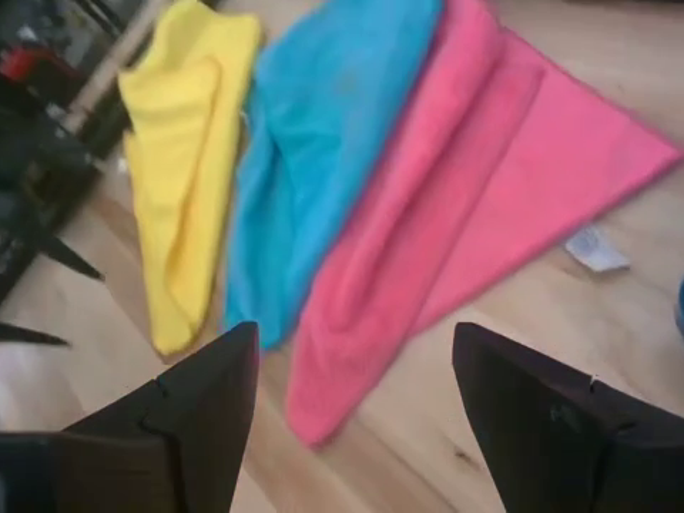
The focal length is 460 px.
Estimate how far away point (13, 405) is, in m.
0.477
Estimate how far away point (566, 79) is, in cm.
29.8
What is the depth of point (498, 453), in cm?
8.5
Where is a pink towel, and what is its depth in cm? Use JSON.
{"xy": [515, 156], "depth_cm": 29.5}
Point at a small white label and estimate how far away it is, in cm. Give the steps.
Location: (587, 247)
Endpoints: (577, 234), (612, 270)
Span in the image = sqrt((612 - 577)^2 + (270 - 234)^2) = 50 px
Real span: about 2.6 cm
Depth = focal length * real span / span in the image = 460 * 2.6 / 50 = 23.9 cm
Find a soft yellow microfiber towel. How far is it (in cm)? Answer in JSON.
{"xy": [185, 86], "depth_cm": 53.0}
